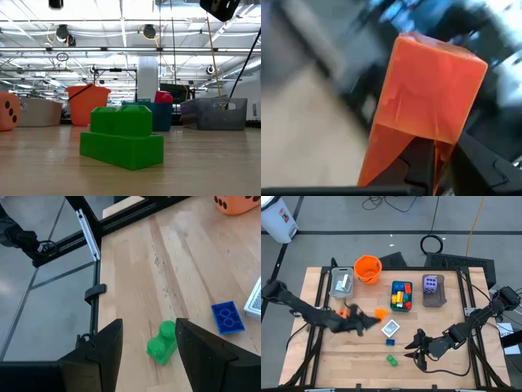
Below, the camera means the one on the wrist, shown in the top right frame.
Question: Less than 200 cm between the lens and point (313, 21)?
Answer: Yes

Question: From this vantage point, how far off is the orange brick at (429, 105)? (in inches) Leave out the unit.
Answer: 3.4

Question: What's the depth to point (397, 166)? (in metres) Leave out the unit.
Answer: 0.068

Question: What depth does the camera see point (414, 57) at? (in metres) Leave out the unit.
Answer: 0.082

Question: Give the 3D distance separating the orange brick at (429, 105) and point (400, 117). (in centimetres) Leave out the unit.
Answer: 1.1

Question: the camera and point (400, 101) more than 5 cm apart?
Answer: Yes

